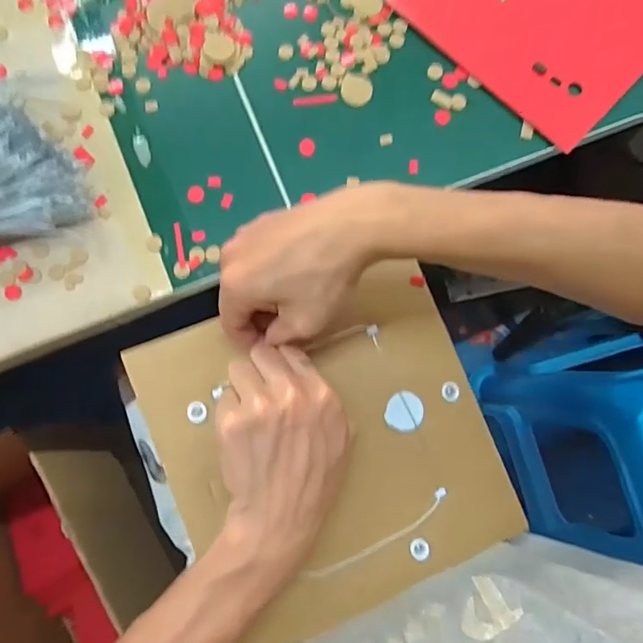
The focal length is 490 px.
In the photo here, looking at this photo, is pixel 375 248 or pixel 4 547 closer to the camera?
pixel 375 248

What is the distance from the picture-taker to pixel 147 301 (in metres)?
0.408

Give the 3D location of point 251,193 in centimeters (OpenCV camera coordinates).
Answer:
(-6.1, -11.1, 42.6)

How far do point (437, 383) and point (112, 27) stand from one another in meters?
0.429

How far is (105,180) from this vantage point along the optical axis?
1.397ft

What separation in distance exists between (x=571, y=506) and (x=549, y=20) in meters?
1.068

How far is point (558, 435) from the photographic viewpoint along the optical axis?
117.8 cm

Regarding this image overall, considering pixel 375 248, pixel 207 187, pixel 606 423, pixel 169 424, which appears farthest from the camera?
pixel 606 423

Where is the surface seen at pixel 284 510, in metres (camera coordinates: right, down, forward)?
(-0.021, 0.105, 0.266)

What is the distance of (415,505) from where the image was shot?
34.0cm

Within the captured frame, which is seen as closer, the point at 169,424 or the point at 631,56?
the point at 169,424

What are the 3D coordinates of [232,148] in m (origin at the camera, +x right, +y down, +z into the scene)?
(-0.079, -0.153, 0.434)

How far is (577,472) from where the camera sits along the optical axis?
112.2 cm

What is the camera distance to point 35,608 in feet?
3.145

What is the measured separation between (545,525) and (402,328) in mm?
753

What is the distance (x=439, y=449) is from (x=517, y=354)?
87.2 centimetres

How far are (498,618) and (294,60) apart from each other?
454 mm

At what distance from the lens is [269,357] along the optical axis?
0.995 feet

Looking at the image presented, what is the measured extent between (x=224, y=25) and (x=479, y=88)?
0.791 ft

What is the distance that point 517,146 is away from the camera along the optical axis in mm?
446

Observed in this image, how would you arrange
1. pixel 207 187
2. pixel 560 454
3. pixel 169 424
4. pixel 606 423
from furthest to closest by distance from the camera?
1. pixel 560 454
2. pixel 606 423
3. pixel 207 187
4. pixel 169 424

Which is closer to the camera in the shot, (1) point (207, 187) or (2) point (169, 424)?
(2) point (169, 424)

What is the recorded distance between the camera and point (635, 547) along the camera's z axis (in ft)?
2.372
